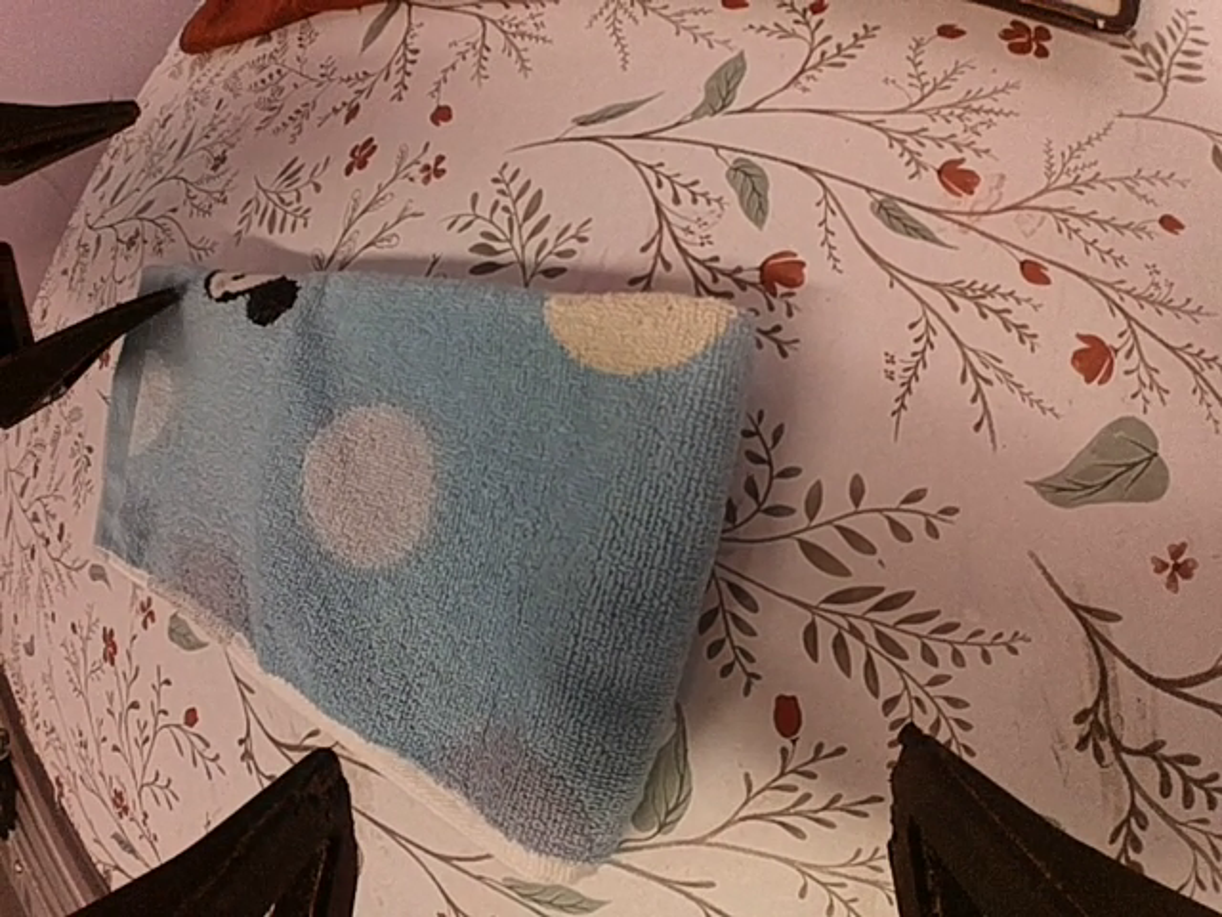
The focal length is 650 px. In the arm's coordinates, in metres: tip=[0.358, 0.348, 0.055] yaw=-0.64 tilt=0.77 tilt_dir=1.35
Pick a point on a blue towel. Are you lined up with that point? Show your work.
Blue towel: pixel (434, 497)
Going straight down, the gripper lands at: (699, 735)
Offset right in the picture ~ -0.059 m
Offset up in the picture ~ 0.057 m
Picture right, in the arm's axes = (cos(yaw), sin(yaw)) = (cos(-0.64), sin(-0.64)) = (0.802, -0.597)
Picture up, in the arm's axes = (-sin(yaw), cos(yaw)) = (0.597, 0.802)
Move = offset right * picture right + offset up * picture up = -0.059 * (0.802, -0.597) + 0.057 * (0.597, 0.802) = (-0.013, 0.081) m
Target = tip + move = (0.358, 0.348) + (-0.013, 0.081) = (0.345, 0.429) m
Length of the move = sqrt((-0.013)**2 + 0.081**2) = 0.082 m
Lined up (within 0.02 m)? 0.082 >= 0.02, so no
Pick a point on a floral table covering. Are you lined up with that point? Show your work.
Floral table covering: pixel (951, 201)
Going straight down, the gripper lands at: (699, 735)
Offset right in the picture ~ 0.073 m
Offset up in the picture ~ 0.120 m
Picture right, in the arm's axes = (cos(yaw), sin(yaw)) = (cos(-0.64), sin(-0.64)) = (0.802, -0.597)
Picture up, in the arm's axes = (-sin(yaw), cos(yaw)) = (0.597, 0.802)
Move = offset right * picture right + offset up * picture up = 0.073 * (0.802, -0.597) + 0.120 * (0.597, 0.802) = (0.130, 0.053) m
Target = tip + move = (0.358, 0.348) + (0.130, 0.053) = (0.488, 0.401) m
Length of the move = sqrt(0.130**2 + 0.053**2) = 0.140 m
Lined up (within 0.02 m)? 0.140 >= 0.02, so no
